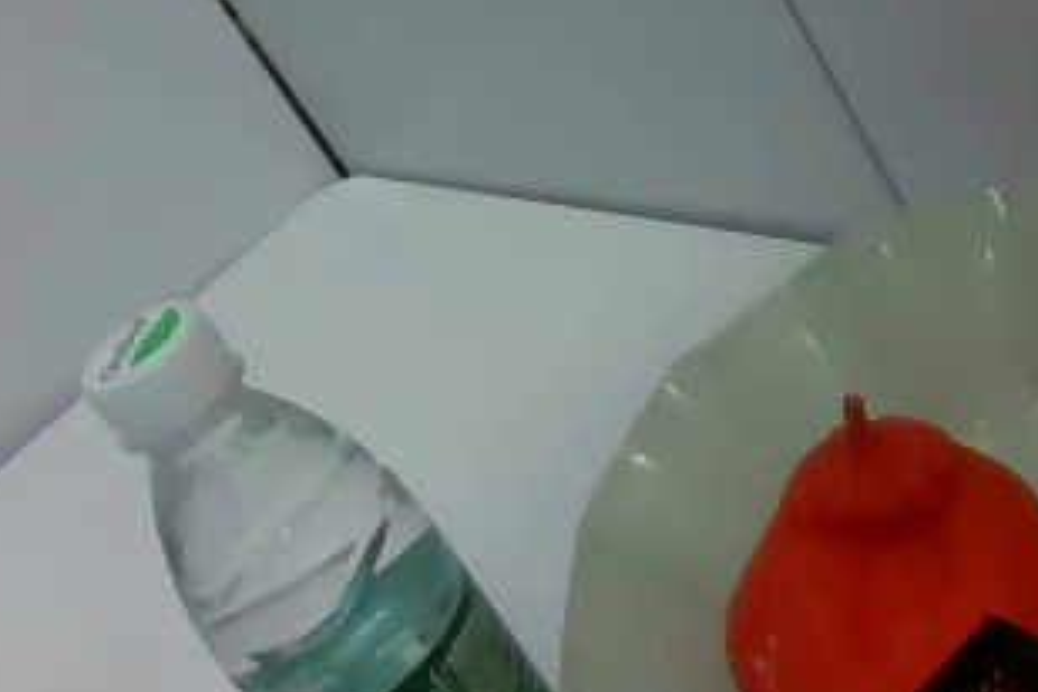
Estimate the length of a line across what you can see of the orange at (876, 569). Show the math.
Actual size ≈ 7.9 cm
Edges: (728, 637), (1036, 497)
Size in the image = √((1036 − 728)² + (637 − 497)²) = 338 px
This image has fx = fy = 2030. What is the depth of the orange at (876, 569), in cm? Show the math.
Depth = focal length × actual size ÷ size in the image = 2030 × 7.9 ÷ 338 = 47.4 cm
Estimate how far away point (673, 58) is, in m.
0.699
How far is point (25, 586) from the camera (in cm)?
80.4
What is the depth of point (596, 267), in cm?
77.8
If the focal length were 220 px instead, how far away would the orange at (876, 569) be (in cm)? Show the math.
Depth = focal length × actual size ÷ size in the image = 220 × 7.9 ÷ 338 = 5.1 cm
